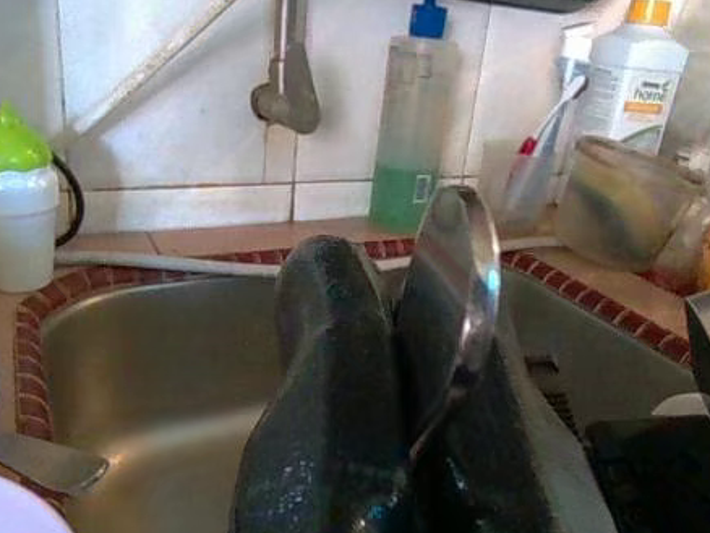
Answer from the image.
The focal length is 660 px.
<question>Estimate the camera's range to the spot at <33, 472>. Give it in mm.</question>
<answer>The spot at <33, 472> sits about 208 mm away.</answer>
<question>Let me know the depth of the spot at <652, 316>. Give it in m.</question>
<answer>The spot at <652, 316> sits about 0.49 m away.</answer>
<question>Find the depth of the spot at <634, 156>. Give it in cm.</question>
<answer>Its depth is about 62 cm.</answer>
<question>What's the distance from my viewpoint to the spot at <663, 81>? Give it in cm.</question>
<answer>Maybe 65 cm.</answer>
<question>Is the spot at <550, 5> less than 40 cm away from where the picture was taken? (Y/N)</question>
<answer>N.</answer>
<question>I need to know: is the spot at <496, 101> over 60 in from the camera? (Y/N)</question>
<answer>N.</answer>
